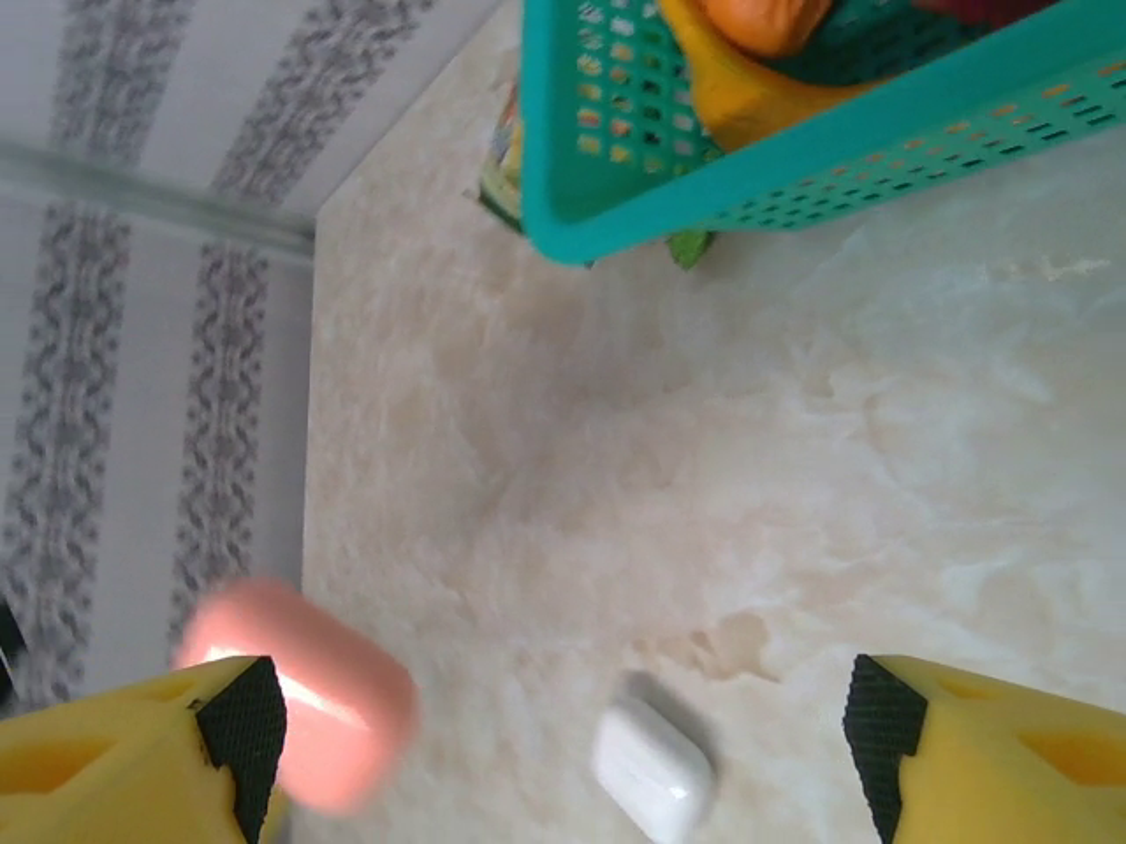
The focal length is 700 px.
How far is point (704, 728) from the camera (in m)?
0.289
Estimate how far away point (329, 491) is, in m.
0.644
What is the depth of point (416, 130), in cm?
57.2
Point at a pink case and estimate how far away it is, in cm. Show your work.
Pixel: (349, 695)
Opposite edges: (211, 596), (388, 772)
Apparent size = √((388 − 211)² + (772 − 596)²) = 250 px
Physical size ≈ 5.9 cm
Distance = focal length × physical size ÷ apparent size = 700 × 5.9 ÷ 250 = 16.5 cm
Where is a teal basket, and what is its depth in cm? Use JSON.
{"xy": [975, 101], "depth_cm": 13.0}
